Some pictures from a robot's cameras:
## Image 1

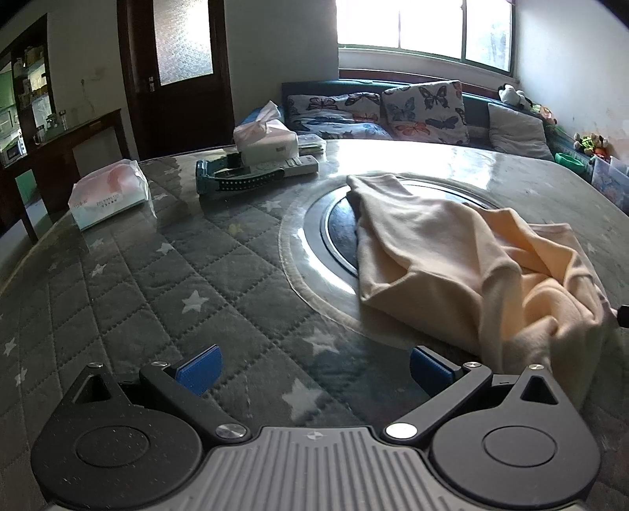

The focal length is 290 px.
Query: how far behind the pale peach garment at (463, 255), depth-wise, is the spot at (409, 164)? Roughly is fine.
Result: 217 millimeters
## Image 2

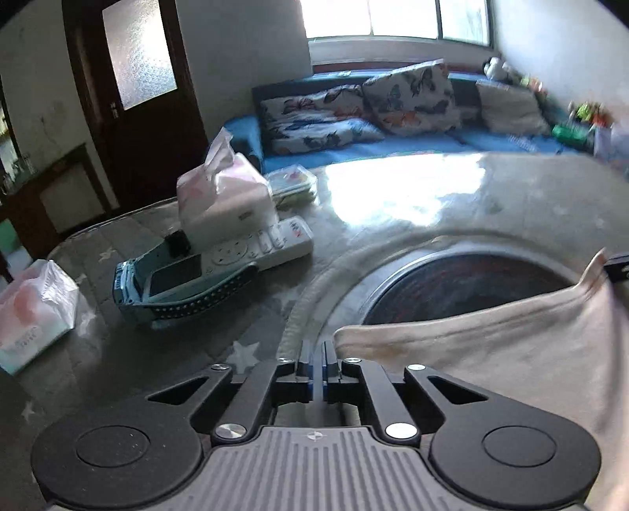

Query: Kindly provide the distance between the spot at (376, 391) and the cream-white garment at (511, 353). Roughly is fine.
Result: 135 millimeters
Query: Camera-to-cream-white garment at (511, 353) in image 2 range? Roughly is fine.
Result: 155 millimeters
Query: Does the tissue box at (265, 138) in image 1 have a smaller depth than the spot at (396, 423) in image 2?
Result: No
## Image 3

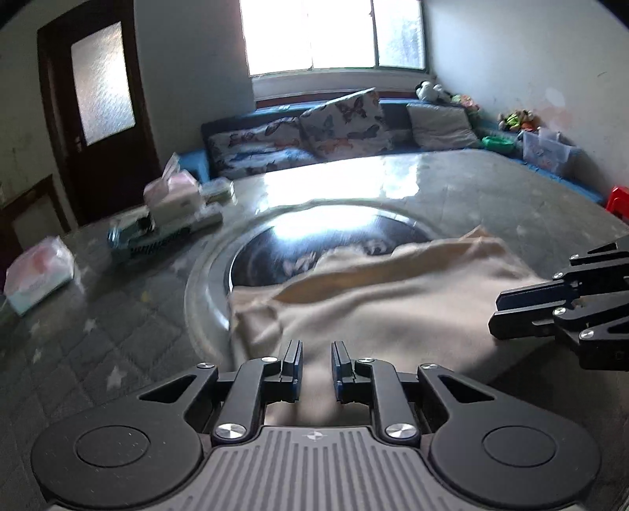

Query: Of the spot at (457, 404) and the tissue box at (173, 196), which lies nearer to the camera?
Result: The spot at (457, 404)
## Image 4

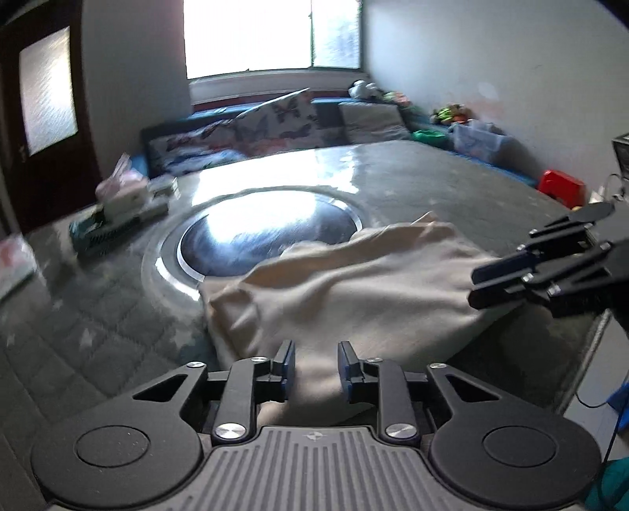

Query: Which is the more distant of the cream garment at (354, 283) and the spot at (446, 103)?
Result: The spot at (446, 103)
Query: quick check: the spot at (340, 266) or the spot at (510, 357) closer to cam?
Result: The spot at (510, 357)
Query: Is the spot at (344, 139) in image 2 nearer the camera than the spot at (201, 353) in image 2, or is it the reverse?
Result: The spot at (201, 353) in image 2
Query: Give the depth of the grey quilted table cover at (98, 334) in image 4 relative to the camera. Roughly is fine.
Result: 215 millimeters
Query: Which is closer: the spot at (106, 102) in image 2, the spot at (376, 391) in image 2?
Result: The spot at (376, 391) in image 2
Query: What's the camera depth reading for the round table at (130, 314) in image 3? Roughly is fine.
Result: 261 millimeters
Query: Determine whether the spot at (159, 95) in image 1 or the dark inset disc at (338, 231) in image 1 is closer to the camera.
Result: The dark inset disc at (338, 231) in image 1
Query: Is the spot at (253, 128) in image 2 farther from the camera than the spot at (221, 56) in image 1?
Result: No
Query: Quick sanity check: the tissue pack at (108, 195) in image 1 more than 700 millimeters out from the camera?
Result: No
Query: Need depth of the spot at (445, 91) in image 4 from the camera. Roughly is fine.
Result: 2098 millimeters
